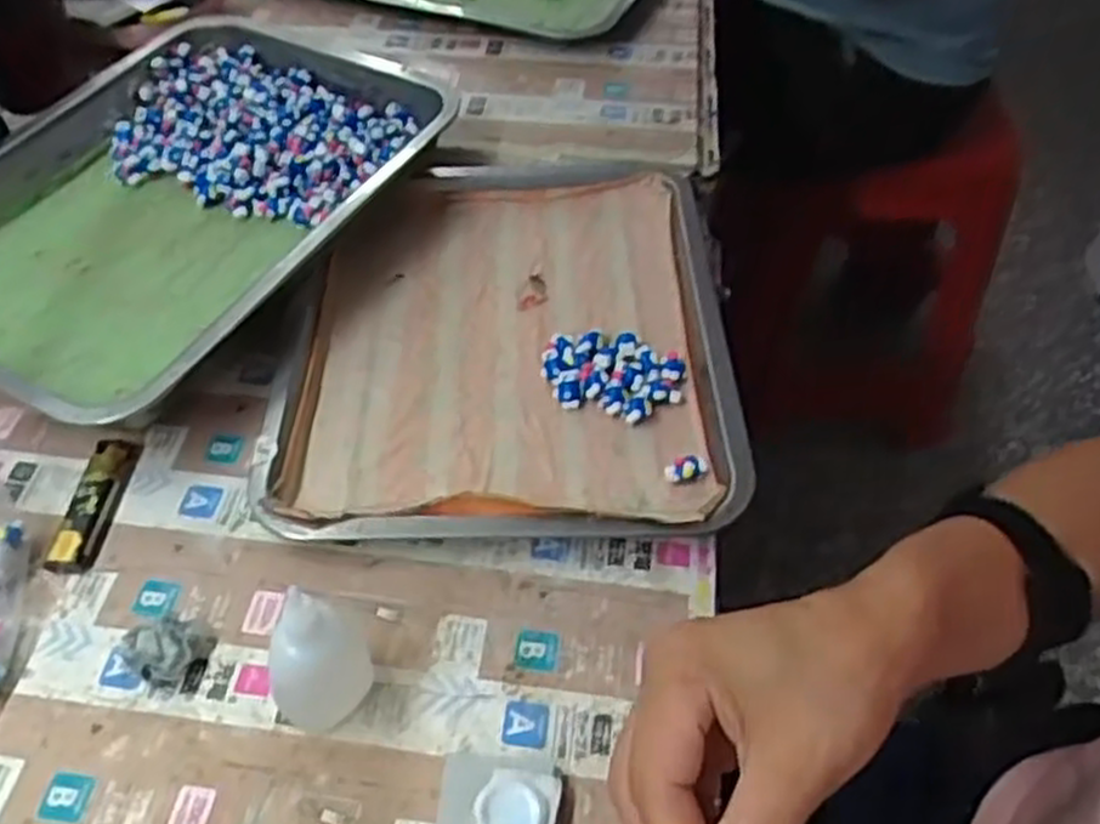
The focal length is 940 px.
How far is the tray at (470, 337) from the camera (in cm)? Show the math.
Opposite edges: (249, 477), (755, 477)
True size ≈ 31.3 cm
Size in pixels = 755 - 249 = 506 px
Distance = focal length · true size / size in pixels = 940 · 31.3 / 506 = 58.1 cm
